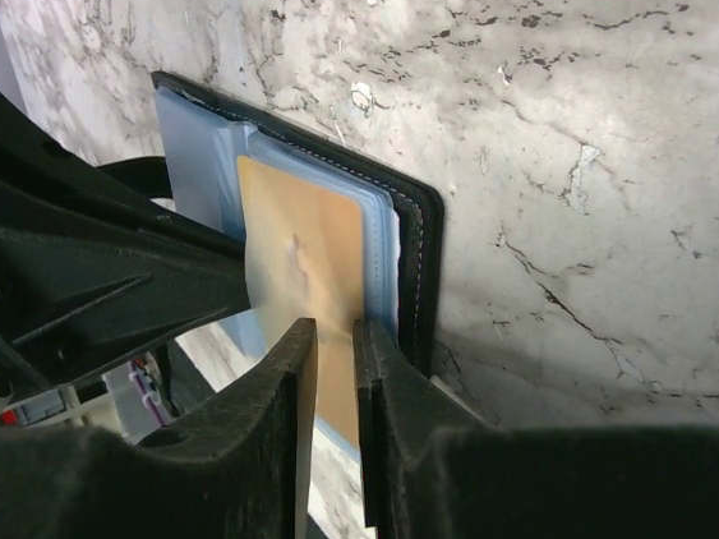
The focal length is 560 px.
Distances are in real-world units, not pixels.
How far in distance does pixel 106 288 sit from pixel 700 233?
0.522ft

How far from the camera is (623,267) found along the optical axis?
9.1cm

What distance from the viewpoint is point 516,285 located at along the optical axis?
111 mm

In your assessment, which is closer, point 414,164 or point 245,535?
point 245,535

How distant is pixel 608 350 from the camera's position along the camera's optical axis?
9.9cm

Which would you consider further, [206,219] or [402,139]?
[206,219]

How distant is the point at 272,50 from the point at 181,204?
94mm

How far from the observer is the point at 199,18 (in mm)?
184

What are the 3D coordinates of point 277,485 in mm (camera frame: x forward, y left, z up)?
(74, 11, -29)

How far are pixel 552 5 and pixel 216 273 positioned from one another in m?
0.127

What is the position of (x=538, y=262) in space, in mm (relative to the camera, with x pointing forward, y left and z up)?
(105, -34, 1)

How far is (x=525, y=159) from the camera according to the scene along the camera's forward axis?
0.325ft

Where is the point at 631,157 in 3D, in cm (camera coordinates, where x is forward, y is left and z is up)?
(8.3, -4.1, 1.7)

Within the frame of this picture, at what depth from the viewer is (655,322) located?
9.0 cm

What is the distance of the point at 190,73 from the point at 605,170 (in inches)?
6.55

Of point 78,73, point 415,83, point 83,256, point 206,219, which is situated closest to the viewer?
point 415,83

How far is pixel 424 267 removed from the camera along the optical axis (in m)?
0.128

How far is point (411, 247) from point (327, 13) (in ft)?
0.193

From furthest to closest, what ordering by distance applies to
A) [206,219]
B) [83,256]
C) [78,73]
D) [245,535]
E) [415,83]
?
[78,73] → [206,219] → [83,256] → [415,83] → [245,535]

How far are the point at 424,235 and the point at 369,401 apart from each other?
0.043 meters

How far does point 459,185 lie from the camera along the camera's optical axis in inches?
4.52

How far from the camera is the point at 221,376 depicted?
0.318 meters

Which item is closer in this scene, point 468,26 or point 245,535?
point 245,535
